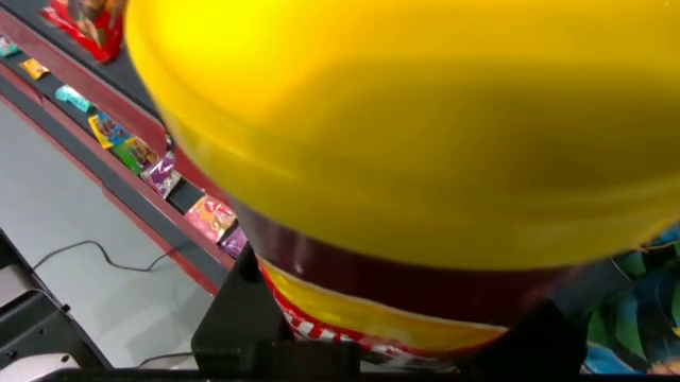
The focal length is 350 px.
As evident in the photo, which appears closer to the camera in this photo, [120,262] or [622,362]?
[622,362]

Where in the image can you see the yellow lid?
[404,127]

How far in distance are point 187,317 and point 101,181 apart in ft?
2.046

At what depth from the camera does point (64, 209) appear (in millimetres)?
1337

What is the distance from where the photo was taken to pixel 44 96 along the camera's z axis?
1003 millimetres

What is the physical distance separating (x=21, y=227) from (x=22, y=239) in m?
0.050

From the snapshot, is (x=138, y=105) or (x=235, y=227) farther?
(x=235, y=227)

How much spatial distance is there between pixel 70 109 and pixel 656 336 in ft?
4.060

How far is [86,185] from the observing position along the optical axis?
54.33 inches

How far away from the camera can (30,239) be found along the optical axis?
4.216 ft

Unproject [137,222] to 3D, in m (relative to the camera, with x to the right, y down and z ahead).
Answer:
(-0.735, 0.106, 1.269)

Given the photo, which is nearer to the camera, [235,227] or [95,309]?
[235,227]

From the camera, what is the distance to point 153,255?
4.112ft

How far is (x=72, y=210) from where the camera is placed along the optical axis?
133.4 centimetres

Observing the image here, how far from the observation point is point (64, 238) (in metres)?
1.289

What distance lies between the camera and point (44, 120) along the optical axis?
4.752 ft

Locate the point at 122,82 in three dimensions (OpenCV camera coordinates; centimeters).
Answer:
(-27.0, -13.8, 43.4)

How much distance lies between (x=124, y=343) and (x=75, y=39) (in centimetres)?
101.8
